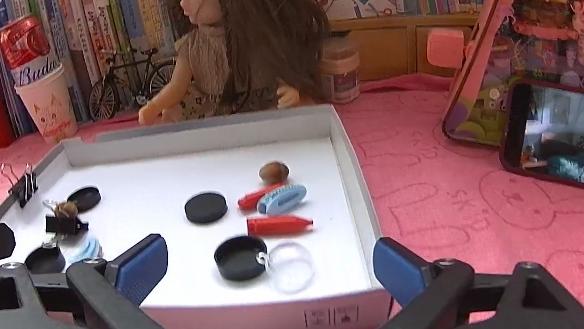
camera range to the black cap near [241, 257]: 9.1 in
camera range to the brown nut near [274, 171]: 12.2 in
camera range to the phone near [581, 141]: 9.3 in
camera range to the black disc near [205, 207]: 11.3 in
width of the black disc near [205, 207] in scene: 1.3 in
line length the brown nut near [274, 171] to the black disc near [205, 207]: 2.5 in
